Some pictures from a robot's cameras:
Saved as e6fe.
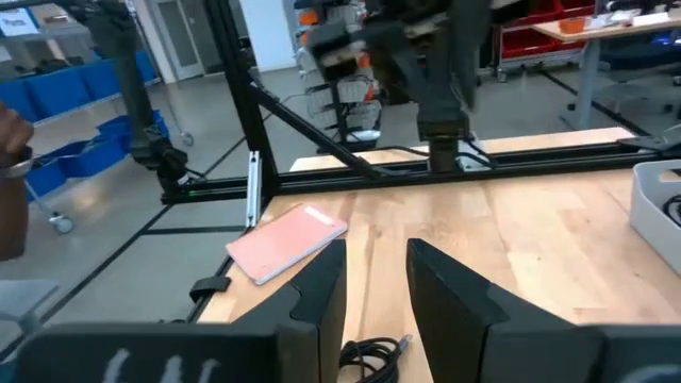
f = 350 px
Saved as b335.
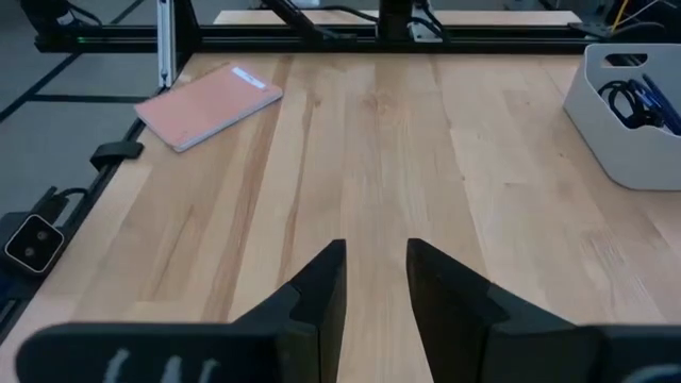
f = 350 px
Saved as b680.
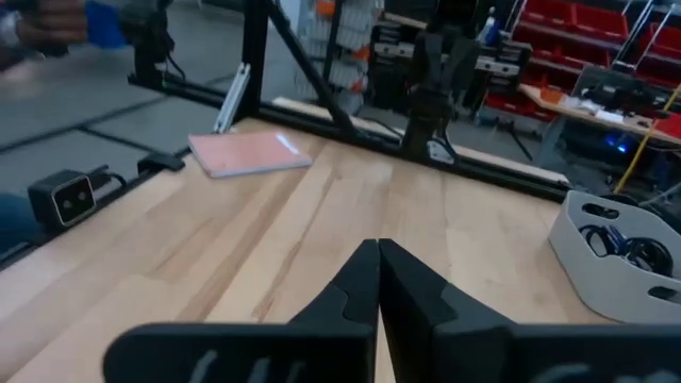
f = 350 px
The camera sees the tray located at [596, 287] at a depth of 1.3 ft.
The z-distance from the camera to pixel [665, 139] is 6.7 ft.
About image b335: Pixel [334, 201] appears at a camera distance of 1.2 ft.
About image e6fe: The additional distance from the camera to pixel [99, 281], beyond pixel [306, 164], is 3.8 ft.
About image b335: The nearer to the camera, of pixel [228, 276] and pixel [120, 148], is pixel [228, 276].
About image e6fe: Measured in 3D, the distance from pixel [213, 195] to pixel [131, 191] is 9.1 ft.
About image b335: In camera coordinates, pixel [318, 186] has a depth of 1.3 ft.
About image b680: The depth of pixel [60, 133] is 6.7 ft.
